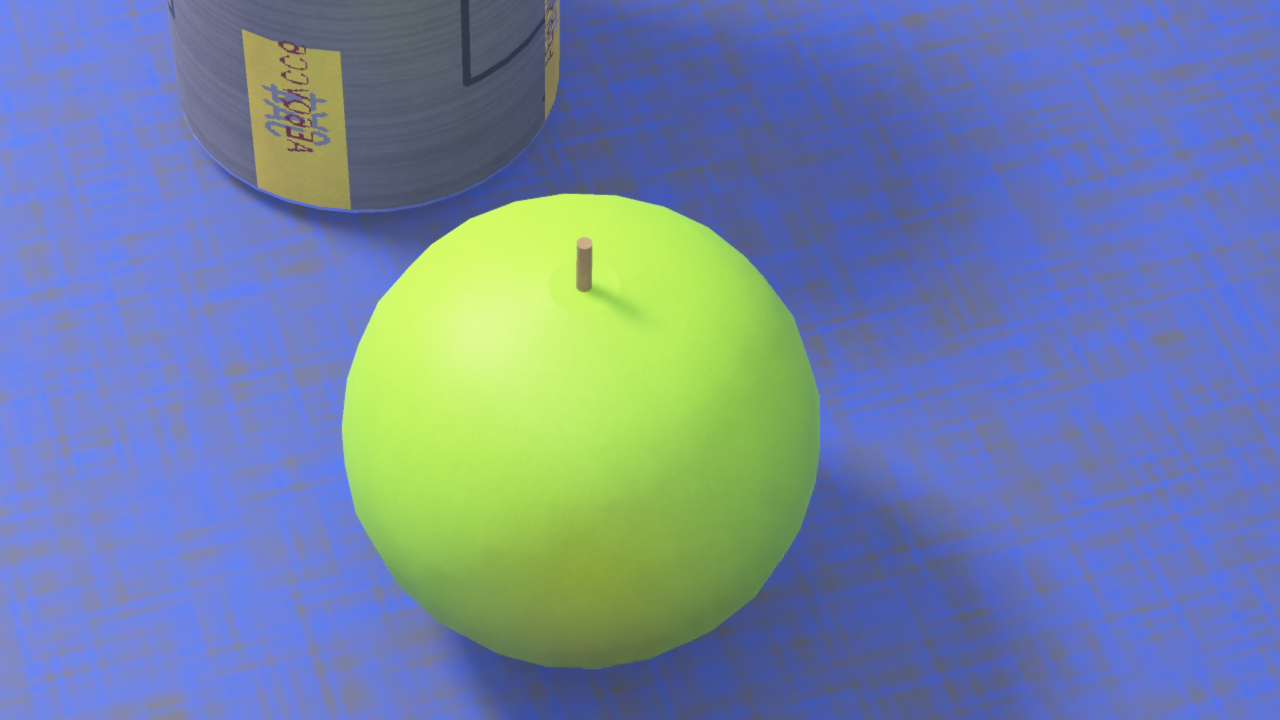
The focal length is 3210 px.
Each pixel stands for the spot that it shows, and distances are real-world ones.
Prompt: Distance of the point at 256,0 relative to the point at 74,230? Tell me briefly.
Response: roughly 6.7 centimeters

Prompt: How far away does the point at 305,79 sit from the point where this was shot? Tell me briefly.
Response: That's 57.6 centimeters.

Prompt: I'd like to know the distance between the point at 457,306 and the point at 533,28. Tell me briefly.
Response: My estimate is 10.3 centimeters.

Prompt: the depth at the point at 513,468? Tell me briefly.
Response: Approximately 49.2 centimeters.

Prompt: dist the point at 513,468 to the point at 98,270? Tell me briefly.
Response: ~13.6 centimeters

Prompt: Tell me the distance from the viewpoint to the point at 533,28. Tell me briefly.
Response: About 59.2 centimeters from the camera.

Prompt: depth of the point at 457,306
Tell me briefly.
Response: Somewhere near 50.3 centimeters.

